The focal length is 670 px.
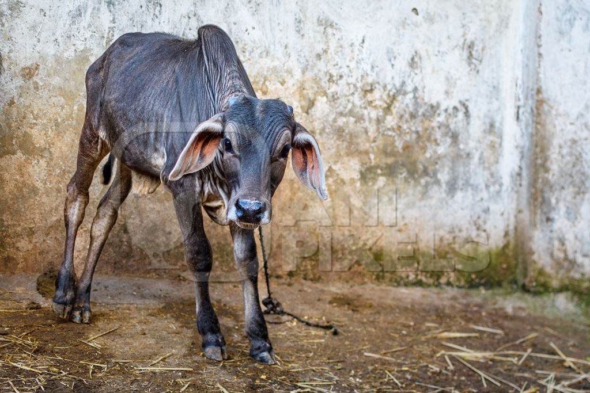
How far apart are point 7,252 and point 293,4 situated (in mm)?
3007

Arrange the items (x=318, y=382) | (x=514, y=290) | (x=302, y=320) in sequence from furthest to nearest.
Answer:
1. (x=514, y=290)
2. (x=302, y=320)
3. (x=318, y=382)

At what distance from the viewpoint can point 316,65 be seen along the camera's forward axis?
5664 millimetres

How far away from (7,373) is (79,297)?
3.24 ft

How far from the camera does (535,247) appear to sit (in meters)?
5.91

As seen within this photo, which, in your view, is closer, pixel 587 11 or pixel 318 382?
pixel 318 382

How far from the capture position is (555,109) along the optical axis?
5.78m

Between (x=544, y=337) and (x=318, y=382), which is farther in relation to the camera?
(x=544, y=337)

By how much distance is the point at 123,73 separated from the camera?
4508 mm

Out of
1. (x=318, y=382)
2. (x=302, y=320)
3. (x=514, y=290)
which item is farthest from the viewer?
(x=514, y=290)

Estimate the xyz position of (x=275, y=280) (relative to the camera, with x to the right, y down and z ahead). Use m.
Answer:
(-0.16, 0.71, 5.72)

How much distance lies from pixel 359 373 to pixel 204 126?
1831 mm

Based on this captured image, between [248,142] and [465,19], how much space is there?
3.17 metres

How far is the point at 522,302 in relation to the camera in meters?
5.82

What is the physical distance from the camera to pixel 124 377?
3.55m

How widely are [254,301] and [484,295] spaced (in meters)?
2.66

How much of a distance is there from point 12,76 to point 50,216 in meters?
1.11

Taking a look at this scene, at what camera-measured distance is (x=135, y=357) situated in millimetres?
3844

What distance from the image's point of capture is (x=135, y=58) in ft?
15.0

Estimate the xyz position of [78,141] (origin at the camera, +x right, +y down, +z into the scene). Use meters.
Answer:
(-1.69, -0.43, 5.25)

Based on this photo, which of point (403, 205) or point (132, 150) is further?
point (403, 205)

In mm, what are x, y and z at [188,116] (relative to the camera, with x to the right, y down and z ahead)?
(-649, -486, 4086)

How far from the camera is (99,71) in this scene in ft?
15.5
